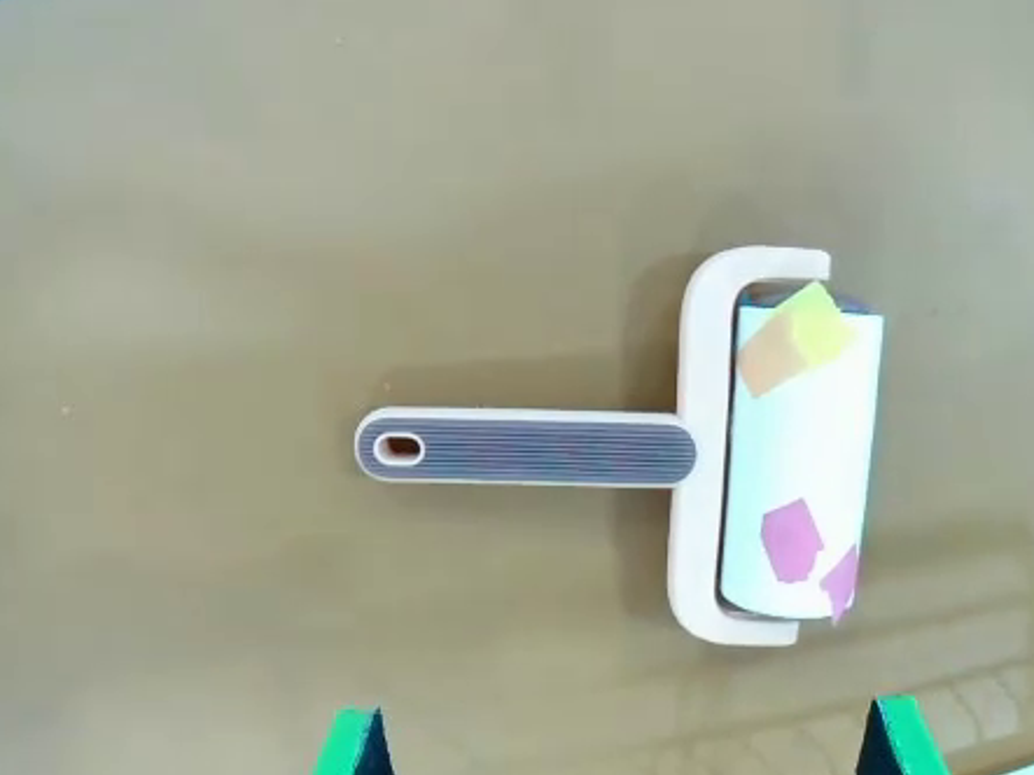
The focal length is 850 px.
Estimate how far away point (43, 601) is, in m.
0.275
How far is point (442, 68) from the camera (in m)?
0.256
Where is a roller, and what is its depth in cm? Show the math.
Location: (764, 451)
Edges: (381, 408), (869, 457)
Span in pixels = sqrt((869 - 381)^2 + (457 - 408)^2) = 490 px
True span ≈ 15.4 cm
Distance from the camera = focal length * true span / span in pixels = 850 * 15.4 / 490 = 26.7 cm
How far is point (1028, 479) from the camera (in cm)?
32.4
